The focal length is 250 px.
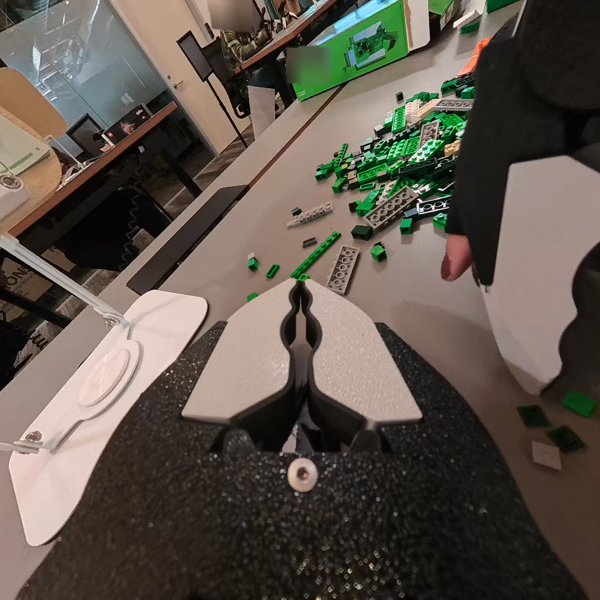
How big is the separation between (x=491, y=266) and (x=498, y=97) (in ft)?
0.166

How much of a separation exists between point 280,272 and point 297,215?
8.4 centimetres

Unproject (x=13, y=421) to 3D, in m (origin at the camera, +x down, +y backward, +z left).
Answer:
(0.152, -0.315, 0.358)

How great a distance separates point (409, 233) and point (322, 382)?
17.5cm

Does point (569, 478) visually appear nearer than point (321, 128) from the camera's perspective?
Yes

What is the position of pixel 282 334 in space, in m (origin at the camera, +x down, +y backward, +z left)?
(0.012, -0.091, 0.006)

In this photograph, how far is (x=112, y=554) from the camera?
0.040m

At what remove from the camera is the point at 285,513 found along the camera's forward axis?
0.045 meters

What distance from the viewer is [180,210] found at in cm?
309.1

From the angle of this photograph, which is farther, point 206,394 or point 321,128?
point 321,128

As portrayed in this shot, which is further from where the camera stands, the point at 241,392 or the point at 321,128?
the point at 321,128

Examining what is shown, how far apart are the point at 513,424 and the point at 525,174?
0.103 metres

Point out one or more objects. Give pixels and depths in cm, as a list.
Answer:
- green set box [357, 55]: 49.7 cm
- grey table [406, 311]: 16.7 cm
- long green plate [316, 255]: 23.8 cm
- grey plate [342, 269]: 21.1 cm

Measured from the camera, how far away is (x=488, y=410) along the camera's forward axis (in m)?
0.118

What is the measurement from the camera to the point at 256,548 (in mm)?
41

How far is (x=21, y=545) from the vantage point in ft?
0.633

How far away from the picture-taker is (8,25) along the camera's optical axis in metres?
2.269

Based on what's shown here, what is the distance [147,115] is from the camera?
1498mm
